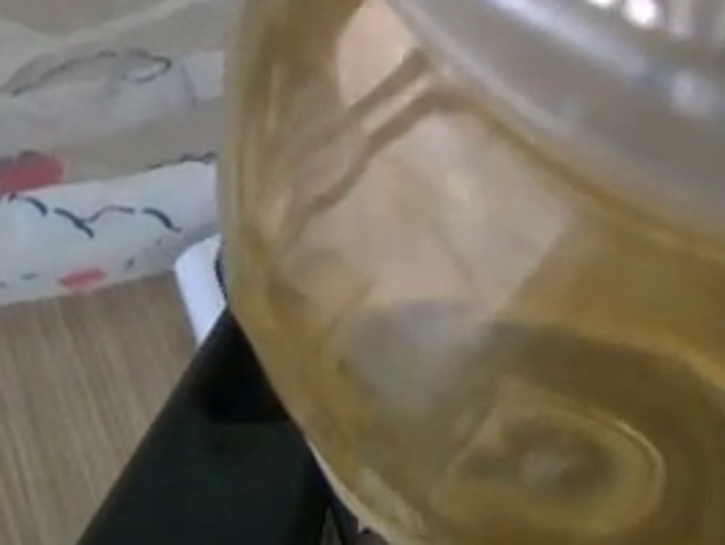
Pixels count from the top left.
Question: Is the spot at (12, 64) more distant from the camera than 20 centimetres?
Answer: yes

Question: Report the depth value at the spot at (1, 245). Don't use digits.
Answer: thirty centimetres

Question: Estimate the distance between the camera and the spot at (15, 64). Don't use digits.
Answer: forty centimetres

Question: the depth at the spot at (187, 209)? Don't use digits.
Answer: thirty-one centimetres

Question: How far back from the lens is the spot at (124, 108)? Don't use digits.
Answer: forty centimetres

